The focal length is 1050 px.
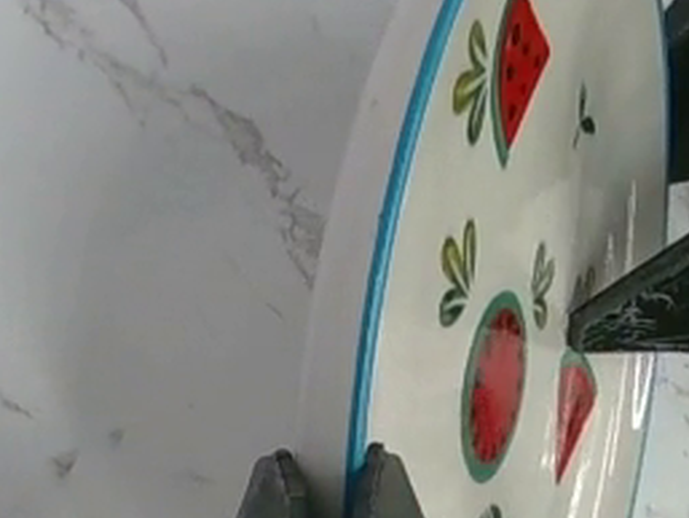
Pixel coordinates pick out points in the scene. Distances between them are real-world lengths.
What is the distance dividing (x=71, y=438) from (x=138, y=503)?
2.1cm

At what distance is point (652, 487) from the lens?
33.2 cm

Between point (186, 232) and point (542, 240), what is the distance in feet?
0.294

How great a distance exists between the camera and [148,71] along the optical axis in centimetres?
27.7

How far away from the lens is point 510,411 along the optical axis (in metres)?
0.232

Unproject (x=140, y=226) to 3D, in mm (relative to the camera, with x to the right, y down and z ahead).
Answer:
(-50, -8, 262)

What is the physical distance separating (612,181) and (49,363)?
145 mm

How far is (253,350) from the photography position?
268 mm

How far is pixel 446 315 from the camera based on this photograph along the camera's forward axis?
19.7 cm

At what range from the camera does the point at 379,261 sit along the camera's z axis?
0.137m

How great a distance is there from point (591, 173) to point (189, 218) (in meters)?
0.101

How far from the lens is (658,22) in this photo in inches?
10.35

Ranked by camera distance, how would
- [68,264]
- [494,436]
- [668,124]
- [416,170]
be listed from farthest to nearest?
1. [668,124]
2. [68,264]
3. [494,436]
4. [416,170]

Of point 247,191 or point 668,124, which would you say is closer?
point 247,191

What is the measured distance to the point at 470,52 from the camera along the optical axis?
0.615ft

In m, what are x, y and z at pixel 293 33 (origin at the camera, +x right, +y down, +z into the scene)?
(-0.015, -0.064, 0.308)

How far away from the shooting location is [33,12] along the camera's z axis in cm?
26.4

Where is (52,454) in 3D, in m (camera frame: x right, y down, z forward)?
(-0.065, 0.044, 0.232)

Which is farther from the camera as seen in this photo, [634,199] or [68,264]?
[634,199]

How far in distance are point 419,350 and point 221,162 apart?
11.3 cm

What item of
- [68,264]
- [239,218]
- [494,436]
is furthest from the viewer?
[239,218]

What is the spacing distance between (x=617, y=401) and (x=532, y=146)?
102 millimetres

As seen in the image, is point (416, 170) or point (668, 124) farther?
point (668, 124)
